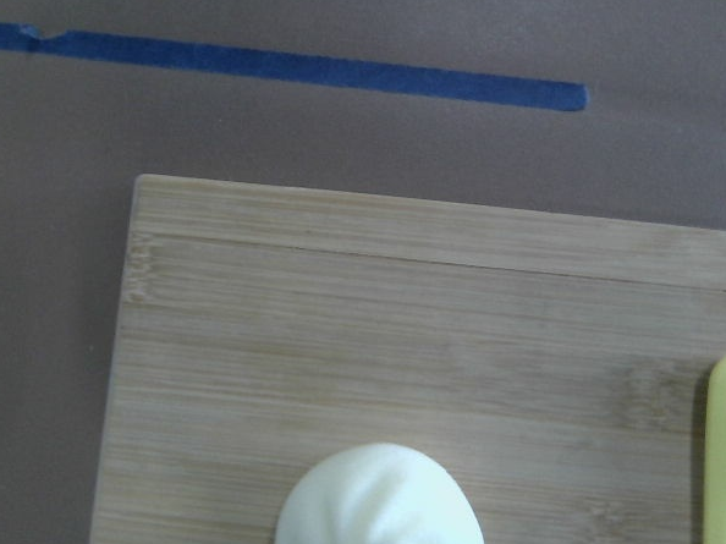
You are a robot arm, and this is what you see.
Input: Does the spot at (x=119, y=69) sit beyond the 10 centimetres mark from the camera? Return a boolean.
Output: true
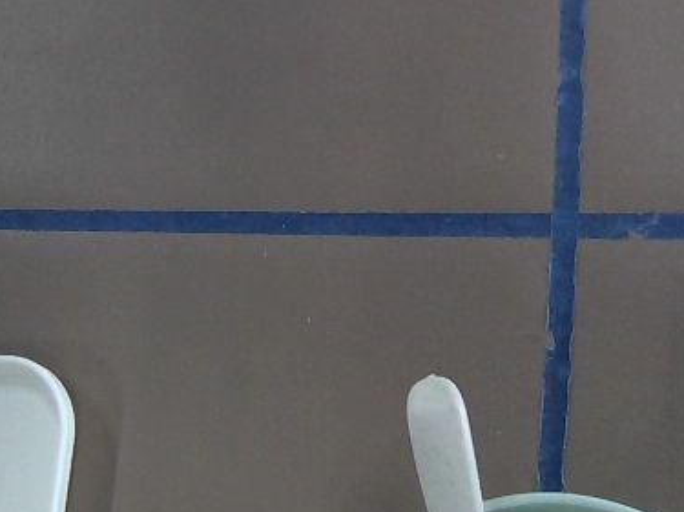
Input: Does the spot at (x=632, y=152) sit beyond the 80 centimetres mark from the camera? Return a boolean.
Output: false
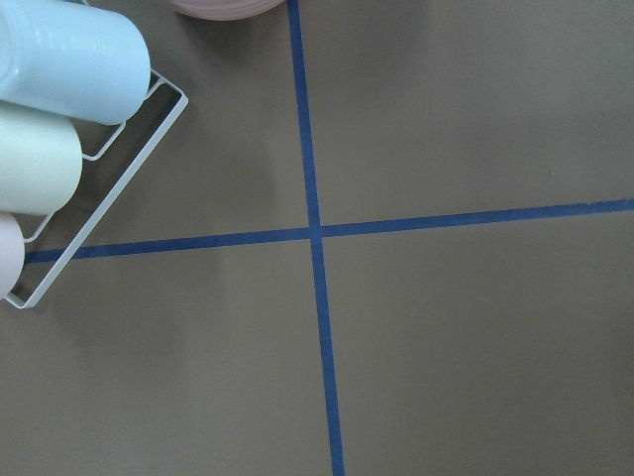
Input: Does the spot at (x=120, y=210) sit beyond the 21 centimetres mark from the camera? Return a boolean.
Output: true
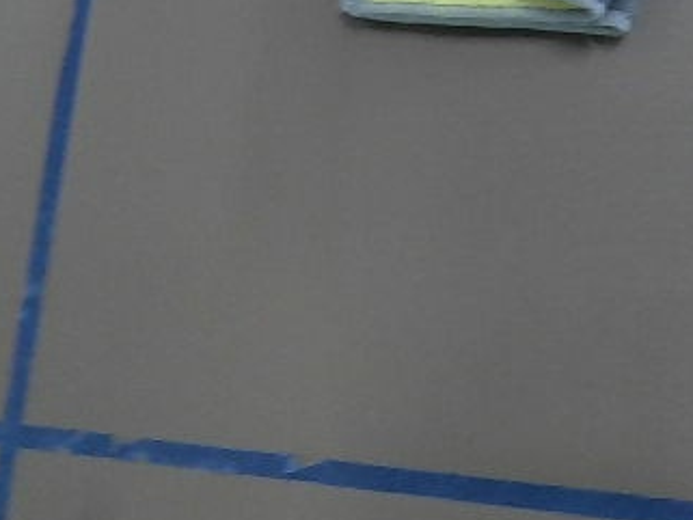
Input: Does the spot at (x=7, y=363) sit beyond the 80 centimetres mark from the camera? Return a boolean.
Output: false
